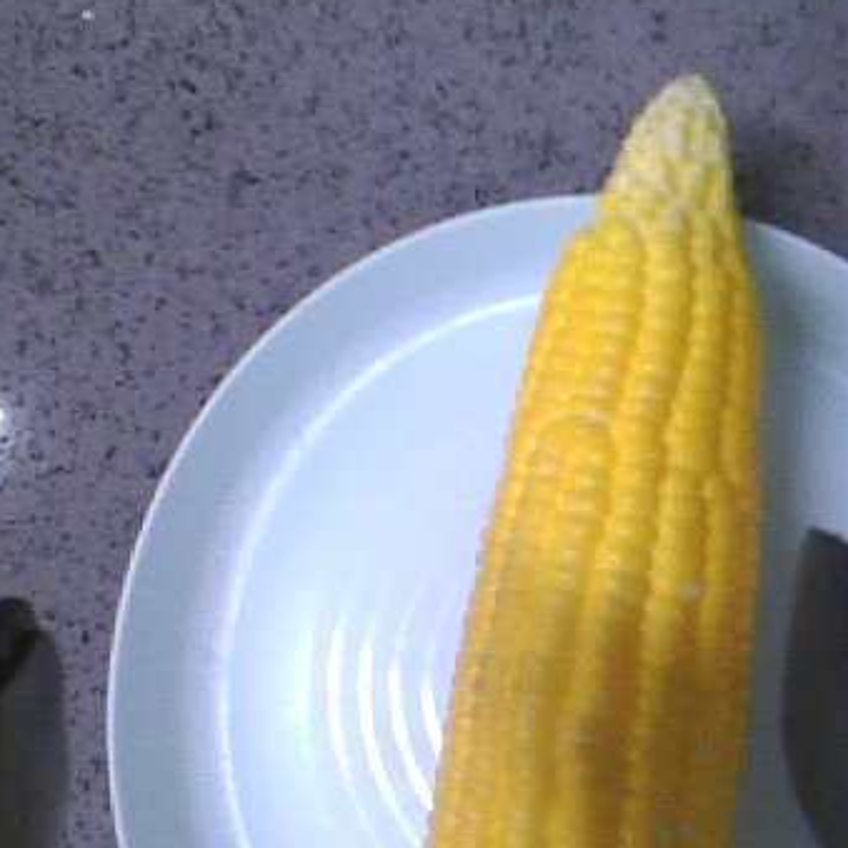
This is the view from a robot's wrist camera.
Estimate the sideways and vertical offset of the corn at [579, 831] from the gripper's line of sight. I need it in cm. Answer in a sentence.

Shift it 2.2 cm to the right and 6.0 cm down.

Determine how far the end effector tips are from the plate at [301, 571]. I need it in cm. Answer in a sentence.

It measures 14.5 cm.

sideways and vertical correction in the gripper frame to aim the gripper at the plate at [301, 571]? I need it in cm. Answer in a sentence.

To center the plate at [301, 571] on the tool axis, the gripper moves 2.6 cm to the left and 6.5 cm down.

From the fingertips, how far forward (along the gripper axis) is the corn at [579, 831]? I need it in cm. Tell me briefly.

Looks like 4.7 cm.

